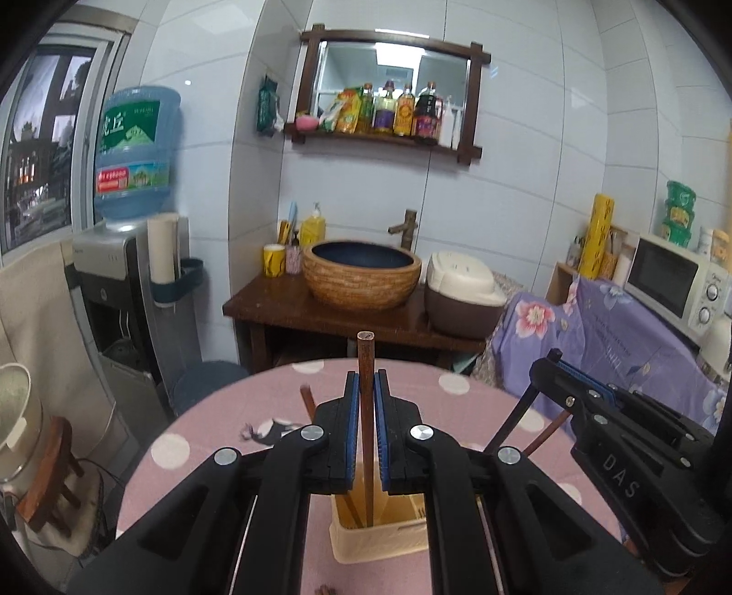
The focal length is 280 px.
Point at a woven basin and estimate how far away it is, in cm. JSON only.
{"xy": [361, 275], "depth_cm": 74.8}
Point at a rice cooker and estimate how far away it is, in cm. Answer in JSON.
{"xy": [461, 292], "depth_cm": 68.9}
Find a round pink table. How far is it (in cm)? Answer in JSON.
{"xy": [457, 384], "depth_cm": 57.9}
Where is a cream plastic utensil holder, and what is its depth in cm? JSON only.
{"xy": [374, 540], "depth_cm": 18.5}
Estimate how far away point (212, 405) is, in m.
0.43
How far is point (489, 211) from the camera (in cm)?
105.3
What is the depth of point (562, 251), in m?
1.08
